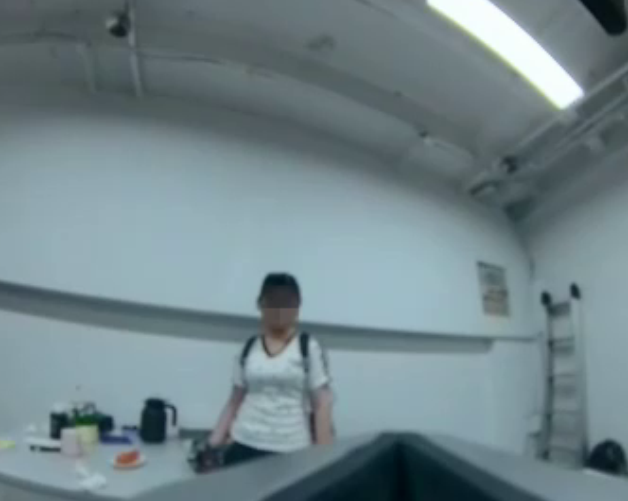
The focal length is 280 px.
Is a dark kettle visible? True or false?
true
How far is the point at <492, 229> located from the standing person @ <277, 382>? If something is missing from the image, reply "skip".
It's about 9.6 feet.
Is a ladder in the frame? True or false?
true
